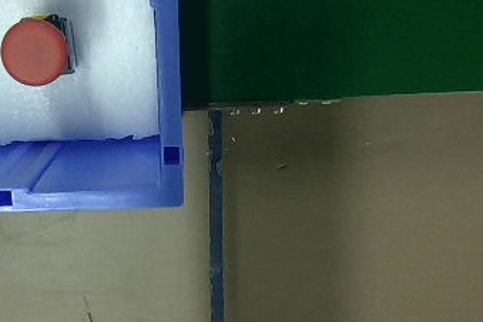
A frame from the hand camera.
Width-wise, the red cap comes in at 3.7 cm.
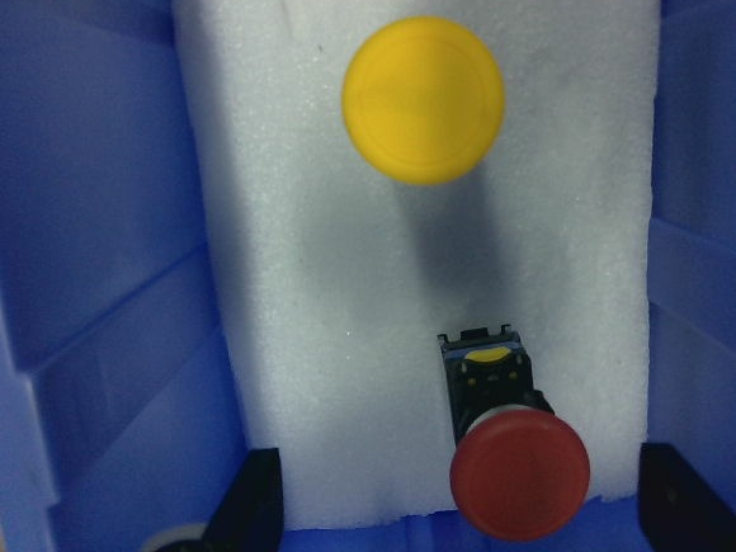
Width-wise, the yellow button at (424,92) comes in at 3.7 cm.
